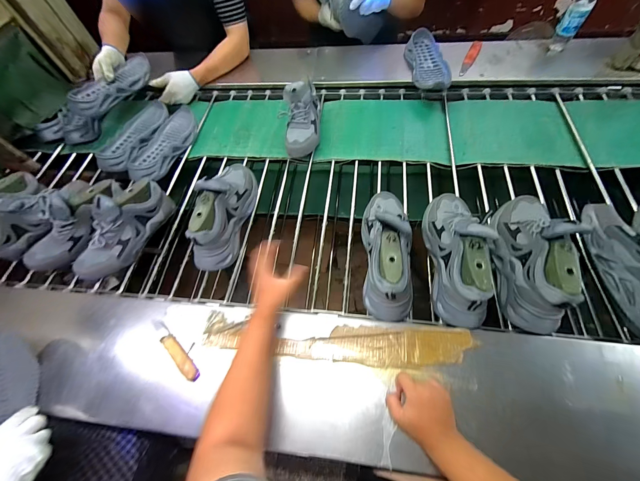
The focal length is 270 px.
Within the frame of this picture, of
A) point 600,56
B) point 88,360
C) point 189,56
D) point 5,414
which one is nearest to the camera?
point 5,414

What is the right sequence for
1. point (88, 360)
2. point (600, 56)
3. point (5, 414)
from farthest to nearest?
point (600, 56)
point (88, 360)
point (5, 414)

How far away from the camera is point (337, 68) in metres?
1.122

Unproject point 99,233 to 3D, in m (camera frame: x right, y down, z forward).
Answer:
(-0.543, -0.018, 0.661)

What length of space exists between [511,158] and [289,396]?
877 millimetres

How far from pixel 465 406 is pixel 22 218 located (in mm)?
1164

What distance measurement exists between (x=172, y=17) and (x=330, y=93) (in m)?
0.844

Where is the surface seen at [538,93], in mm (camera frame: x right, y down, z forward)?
(758, -507, 930)

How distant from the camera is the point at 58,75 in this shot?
3.656ft

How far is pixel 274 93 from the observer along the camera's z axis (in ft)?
3.468

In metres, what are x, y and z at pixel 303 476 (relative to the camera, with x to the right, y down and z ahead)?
(-0.063, 0.920, 1.047)

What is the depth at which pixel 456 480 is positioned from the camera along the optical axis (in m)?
0.371

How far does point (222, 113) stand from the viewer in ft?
3.355

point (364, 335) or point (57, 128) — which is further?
point (57, 128)

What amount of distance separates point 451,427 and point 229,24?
56.02 inches

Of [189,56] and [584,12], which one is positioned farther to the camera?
[189,56]

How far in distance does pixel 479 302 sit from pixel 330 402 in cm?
33.2

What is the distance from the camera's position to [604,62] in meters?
0.960

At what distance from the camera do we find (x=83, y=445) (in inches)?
24.24

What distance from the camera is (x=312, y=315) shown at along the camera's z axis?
615mm

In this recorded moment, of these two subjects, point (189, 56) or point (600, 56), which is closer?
point (600, 56)

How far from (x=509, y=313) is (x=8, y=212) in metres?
1.240

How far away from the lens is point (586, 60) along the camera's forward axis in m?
0.983
